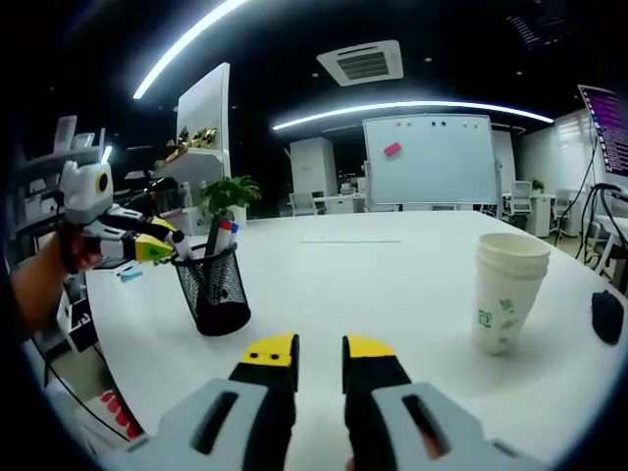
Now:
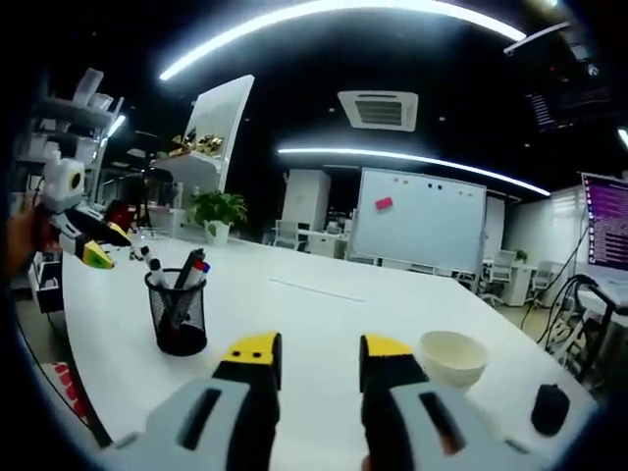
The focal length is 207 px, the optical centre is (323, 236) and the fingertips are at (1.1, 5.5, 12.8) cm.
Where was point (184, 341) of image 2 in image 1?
[225, 319]
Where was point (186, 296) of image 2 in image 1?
[219, 262]
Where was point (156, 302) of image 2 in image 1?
[187, 281]
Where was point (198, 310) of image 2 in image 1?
[235, 280]
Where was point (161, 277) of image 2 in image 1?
[188, 250]
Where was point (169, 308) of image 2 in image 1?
[203, 283]
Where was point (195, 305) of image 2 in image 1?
[231, 275]
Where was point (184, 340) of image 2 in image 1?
[225, 318]
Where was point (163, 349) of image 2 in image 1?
[204, 333]
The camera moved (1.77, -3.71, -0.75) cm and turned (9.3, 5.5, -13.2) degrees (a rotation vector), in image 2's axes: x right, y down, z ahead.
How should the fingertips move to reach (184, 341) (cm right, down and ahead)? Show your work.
Match in image 1: (225, 319)
Lens distortion: too large to triangulate
Estimated depth: about 19.2 cm
Right of the camera: about -17.5 cm
Down from the camera: about 13.3 cm
Offset = (right, down, depth) - fingertips = (-17.5, 13.3, 19.2) - (1.1, 5.5, 12.8) = (-18.6, 7.8, 6.4) cm
Between the fingers? no
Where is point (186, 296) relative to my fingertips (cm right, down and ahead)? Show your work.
Match in image 1: (219, 262)
Lens distortion: too large to triangulate
Estimated depth: about 19.4 cm
Right of the camera: about -15.8 cm
Down from the camera: about 7.0 cm
Offset = (right, down, depth) - fingertips = (-15.8, 7.0, 19.4) - (1.1, 5.5, 12.8) = (-16.9, 1.5, 6.6) cm
Between the fingers? no
